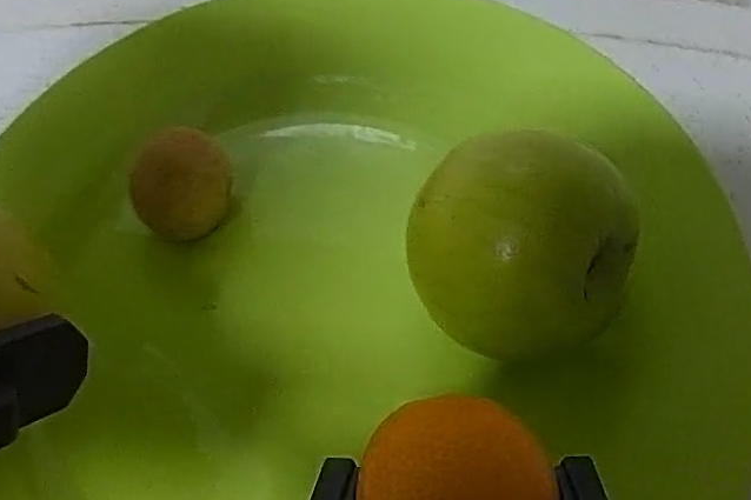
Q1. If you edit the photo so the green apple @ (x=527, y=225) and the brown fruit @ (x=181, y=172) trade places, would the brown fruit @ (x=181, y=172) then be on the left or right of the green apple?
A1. right

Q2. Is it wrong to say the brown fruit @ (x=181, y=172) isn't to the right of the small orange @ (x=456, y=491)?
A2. no

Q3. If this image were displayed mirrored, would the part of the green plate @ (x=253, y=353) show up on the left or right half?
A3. right

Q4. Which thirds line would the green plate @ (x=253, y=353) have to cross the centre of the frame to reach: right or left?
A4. right

